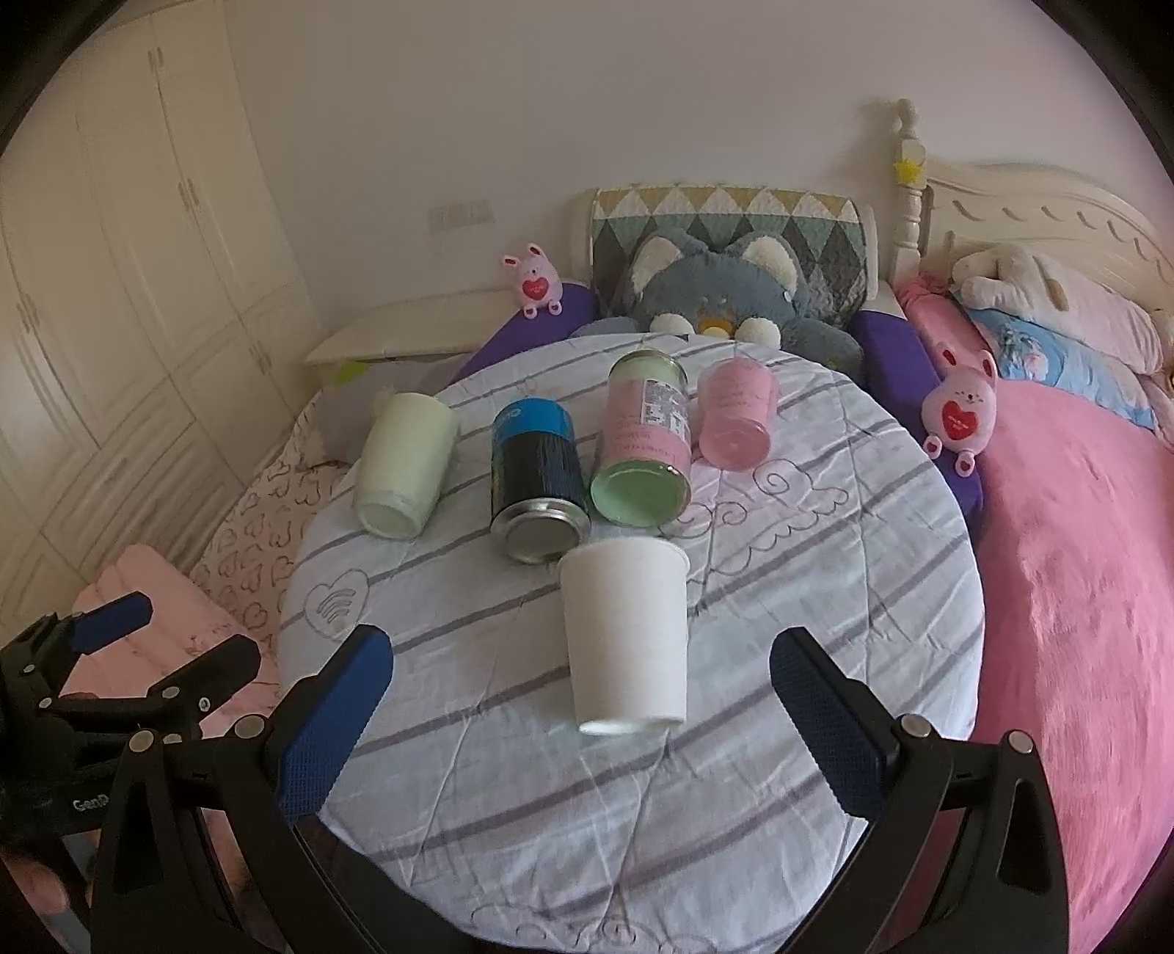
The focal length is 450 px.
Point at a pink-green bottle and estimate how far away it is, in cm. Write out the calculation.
Position in the image: (646, 448)
Edges: (598, 438), (691, 440)
Span in the image = √((691 - 598)² + (440 - 438)²) = 93 px
Physical span ≈ 6.2 cm
Distance = focal length · physical span / span in the image = 450 · 6.2 / 93 = 30.0 cm
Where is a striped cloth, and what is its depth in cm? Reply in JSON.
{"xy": [808, 588], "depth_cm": 25.0}
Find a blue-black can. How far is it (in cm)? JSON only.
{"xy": [536, 481], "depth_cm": 27.7}
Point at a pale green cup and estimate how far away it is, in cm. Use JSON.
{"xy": [404, 467], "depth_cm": 31.9}
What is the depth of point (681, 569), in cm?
22.4
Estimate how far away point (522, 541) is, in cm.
28.2
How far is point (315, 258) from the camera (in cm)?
150.2
